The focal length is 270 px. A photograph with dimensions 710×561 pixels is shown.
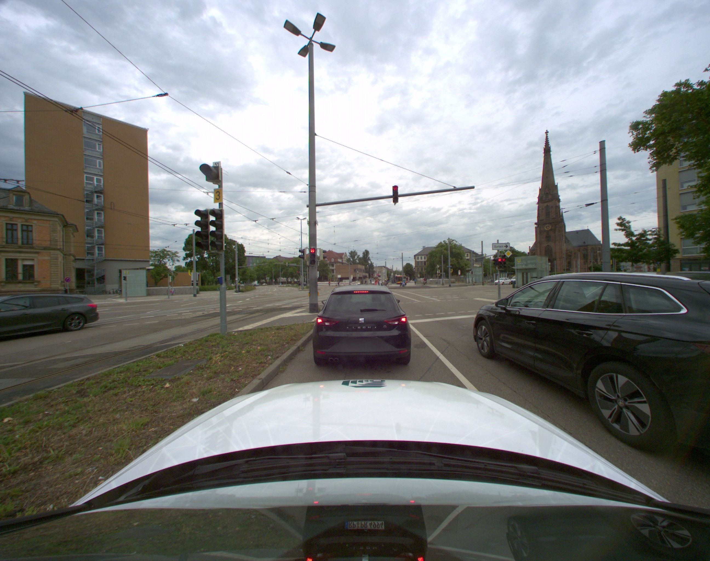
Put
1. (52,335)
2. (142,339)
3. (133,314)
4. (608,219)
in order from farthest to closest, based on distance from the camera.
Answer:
(608,219) > (133,314) > (52,335) > (142,339)

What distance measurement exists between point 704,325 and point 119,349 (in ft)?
32.7

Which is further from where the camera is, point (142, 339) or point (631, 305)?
point (142, 339)

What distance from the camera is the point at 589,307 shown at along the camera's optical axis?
298 cm

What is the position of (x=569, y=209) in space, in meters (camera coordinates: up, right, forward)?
(4.90, 15.12, 19.15)

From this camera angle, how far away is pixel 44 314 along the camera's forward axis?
30.4 ft

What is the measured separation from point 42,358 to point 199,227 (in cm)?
444

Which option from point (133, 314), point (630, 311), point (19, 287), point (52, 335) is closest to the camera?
point (630, 311)

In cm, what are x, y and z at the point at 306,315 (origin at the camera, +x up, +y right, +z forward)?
(-165, -247, 1223)

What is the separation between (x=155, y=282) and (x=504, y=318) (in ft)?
254

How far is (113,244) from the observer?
189ft

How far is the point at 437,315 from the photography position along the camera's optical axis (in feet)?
38.8

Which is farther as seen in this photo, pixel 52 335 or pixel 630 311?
pixel 52 335

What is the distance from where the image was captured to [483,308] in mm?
5347

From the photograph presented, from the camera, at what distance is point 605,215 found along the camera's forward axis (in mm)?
17359

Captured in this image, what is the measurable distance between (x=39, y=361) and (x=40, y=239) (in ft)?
140

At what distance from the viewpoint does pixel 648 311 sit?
238 cm

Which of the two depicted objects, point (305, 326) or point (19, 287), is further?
point (19, 287)

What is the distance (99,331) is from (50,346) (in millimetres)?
2815

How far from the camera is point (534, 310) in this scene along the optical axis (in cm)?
378

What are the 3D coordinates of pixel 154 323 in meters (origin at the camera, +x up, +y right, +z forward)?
(-1.85, -8.54, 11.06)

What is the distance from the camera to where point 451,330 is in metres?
8.03

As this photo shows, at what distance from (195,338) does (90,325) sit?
6.73 metres
